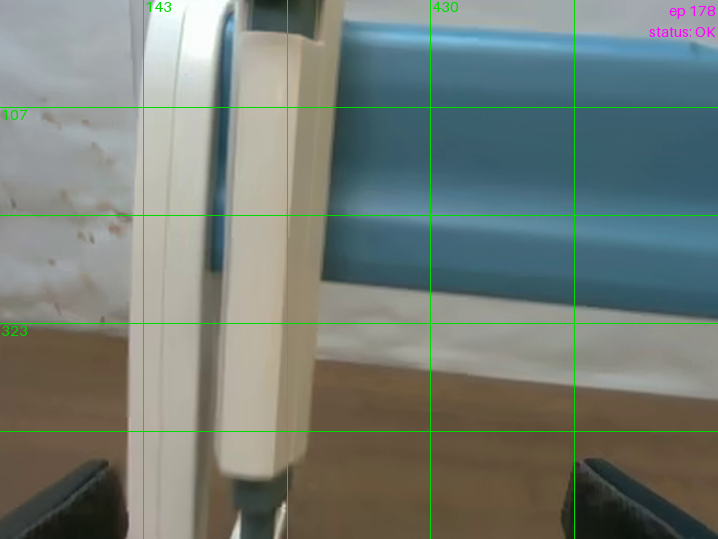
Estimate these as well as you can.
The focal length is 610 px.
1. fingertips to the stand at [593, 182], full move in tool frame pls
0.064 metres to the right, 0.020 metres up and 0.081 metres forward.
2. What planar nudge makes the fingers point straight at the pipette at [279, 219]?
0.017 metres to the left and 0.017 metres up.
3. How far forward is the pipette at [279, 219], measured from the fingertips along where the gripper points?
About 0.062 metres.
